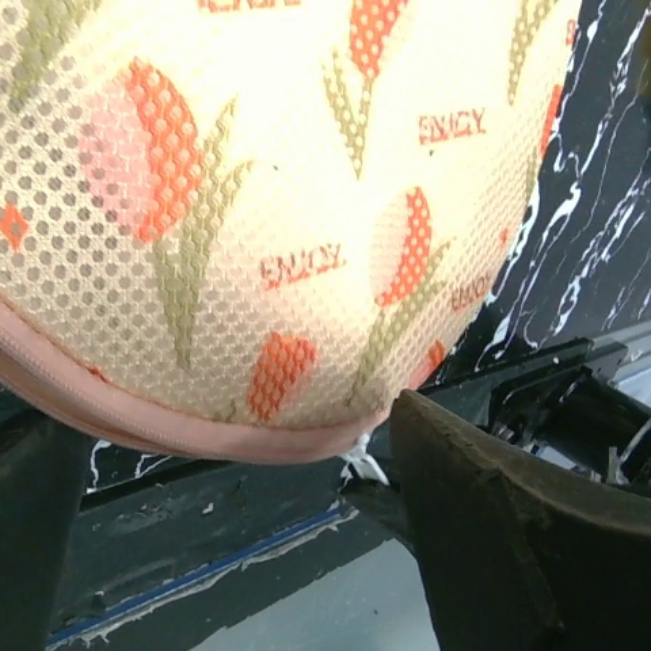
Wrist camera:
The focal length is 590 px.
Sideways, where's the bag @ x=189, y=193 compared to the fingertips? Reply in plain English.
Probably 0.008 meters left.
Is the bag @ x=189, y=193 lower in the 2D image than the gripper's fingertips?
No.
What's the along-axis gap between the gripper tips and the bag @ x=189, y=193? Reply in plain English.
0.006 meters.
